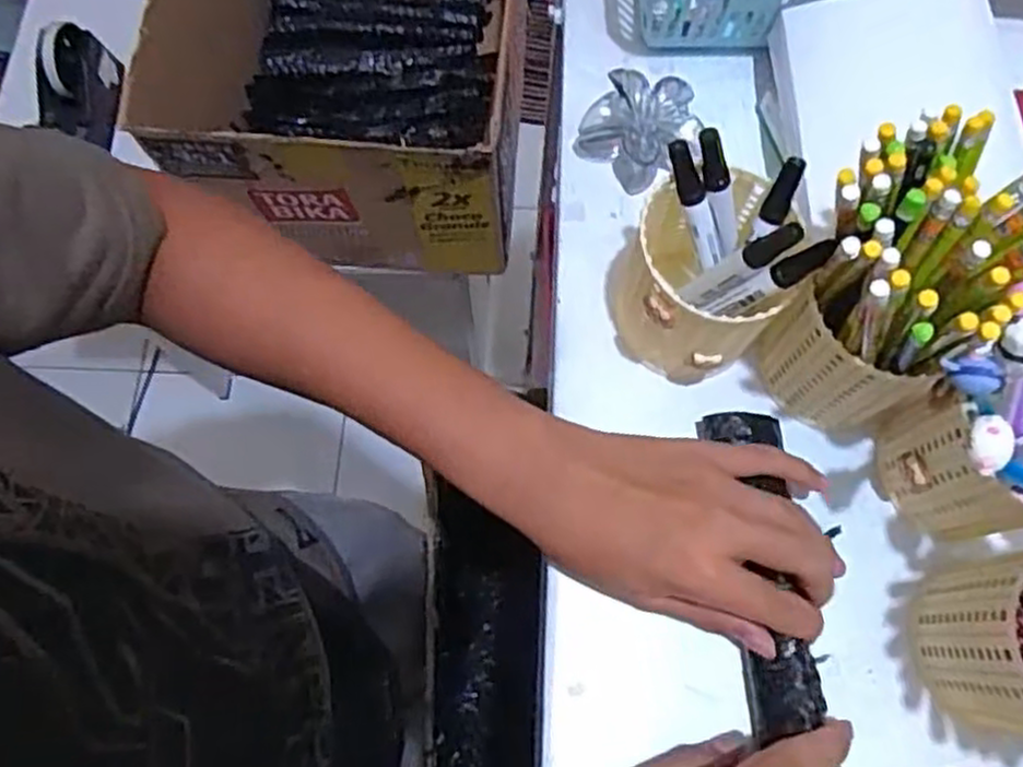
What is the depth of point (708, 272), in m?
0.385
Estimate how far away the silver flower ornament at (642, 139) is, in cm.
51.3
